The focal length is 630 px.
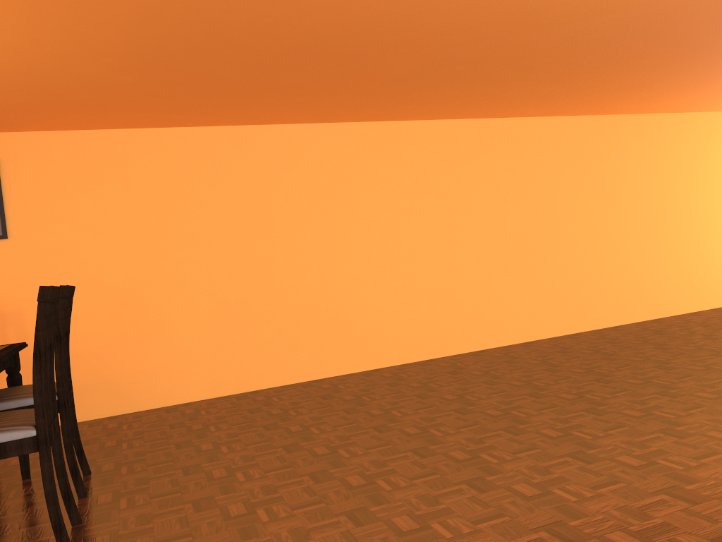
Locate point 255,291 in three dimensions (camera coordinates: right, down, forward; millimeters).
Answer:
(-685, 135, 4061)

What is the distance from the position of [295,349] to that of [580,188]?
8.60ft

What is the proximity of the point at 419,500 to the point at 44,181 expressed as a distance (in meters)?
2.91

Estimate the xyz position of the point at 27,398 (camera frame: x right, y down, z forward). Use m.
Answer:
(-1.22, 0.47, 2.29)

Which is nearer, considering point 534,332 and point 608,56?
point 608,56

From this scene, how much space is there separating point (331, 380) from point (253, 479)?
5.81 feet

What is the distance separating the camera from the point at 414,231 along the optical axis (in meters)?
4.46

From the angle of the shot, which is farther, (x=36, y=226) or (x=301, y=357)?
(x=301, y=357)

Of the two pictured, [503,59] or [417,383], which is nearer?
[503,59]

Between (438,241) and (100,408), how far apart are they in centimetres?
248

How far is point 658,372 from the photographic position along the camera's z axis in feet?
10.9

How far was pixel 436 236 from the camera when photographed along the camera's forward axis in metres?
4.53

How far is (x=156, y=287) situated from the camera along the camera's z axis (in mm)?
3846

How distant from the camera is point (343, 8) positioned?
2345 mm

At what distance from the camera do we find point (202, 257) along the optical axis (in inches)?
155

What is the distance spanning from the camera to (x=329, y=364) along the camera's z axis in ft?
13.9

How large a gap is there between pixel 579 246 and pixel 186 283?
303cm

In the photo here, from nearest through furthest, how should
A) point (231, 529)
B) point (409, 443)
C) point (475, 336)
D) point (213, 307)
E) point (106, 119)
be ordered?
1. point (231, 529)
2. point (409, 443)
3. point (106, 119)
4. point (213, 307)
5. point (475, 336)

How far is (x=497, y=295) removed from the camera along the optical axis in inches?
185

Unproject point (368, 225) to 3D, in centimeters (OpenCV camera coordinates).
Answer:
(5, -32, 434)

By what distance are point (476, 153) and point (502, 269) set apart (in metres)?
0.89

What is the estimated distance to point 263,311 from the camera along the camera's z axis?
4.08 m

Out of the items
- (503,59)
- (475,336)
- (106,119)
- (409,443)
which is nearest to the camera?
(409,443)
